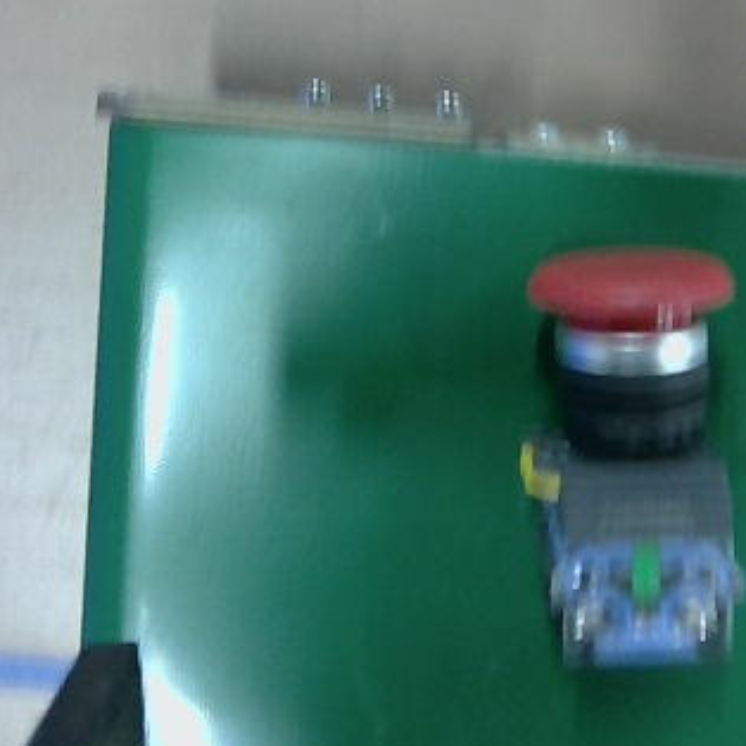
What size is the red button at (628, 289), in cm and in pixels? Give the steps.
Physical size ≈ 4.3 cm
Edges: (528, 289), (732, 289)
Size in pixels = 732 - 528 = 204 px
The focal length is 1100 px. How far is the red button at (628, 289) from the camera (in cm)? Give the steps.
Distance from the camera = focal length × physical size / size in pixels = 1100 × 4.3 / 204 = 23.2 cm
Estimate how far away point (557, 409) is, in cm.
23.8
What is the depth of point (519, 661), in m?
0.243
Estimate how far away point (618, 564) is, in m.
0.231
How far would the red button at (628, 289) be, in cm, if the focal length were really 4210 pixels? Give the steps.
Distance from the camera = focal length × physical size / size in pixels = 4210 × 4.3 / 204 = 88.7 cm
